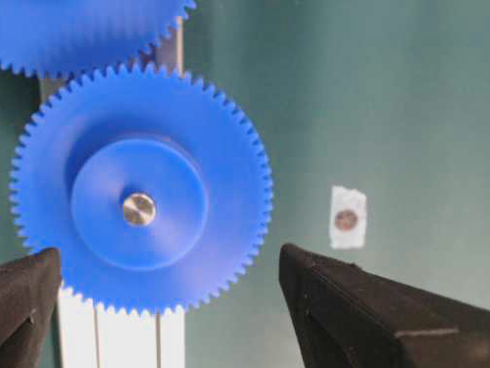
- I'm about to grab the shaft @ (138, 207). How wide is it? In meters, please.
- about 0.011m
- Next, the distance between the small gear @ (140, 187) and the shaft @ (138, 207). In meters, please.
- about 0.008m
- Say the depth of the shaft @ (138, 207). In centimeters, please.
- about 22.8cm
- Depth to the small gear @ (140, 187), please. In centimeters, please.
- about 22.8cm
